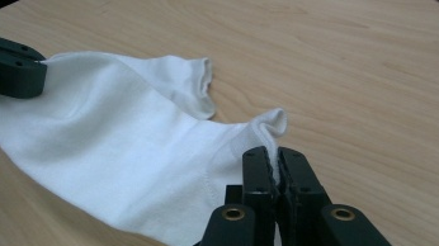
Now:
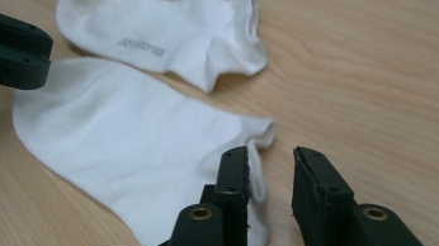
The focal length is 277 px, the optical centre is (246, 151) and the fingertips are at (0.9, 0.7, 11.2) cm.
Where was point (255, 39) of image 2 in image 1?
[204, 94]
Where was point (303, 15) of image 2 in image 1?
[247, 72]
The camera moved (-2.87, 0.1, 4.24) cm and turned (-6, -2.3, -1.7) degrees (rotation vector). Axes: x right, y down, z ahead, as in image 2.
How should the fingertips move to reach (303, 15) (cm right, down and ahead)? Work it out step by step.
Same point in image 1: (247, 72)
Lens distortion: small
Corrected for the turn = (247, 72) rotated by (6, 2.3, 1.7) degrees = (261, 40)
Parallax in x = 261 - 303 = -42 px
Pixels from centre = 261 - 246 = 15 px
Depth = (focal length × move right - pixels from centre × move ahead) / parallax = (277 × (-2.87) - 15 × 4.24) / (-42) = (-794.99 - 63.6) / (-42) = -858.59 / (-42) = 20.4 cm
Right of the camera = (x - centre x) × depth / focal length = (303 - 246) × 20.4 / 277 = 4.2 cm
Down from the camera = (y - centre y) × depth / focal length = (15 - 151) × 20.4 / 277 = -10.0 cm
From the fingertips = (right, down, depth) - fingertips = (4.2, -10.0, 20.4) - (0.9, 0.7, 11.2) = (3.3, -10.7, 9.2) cm
Between the fingers? no
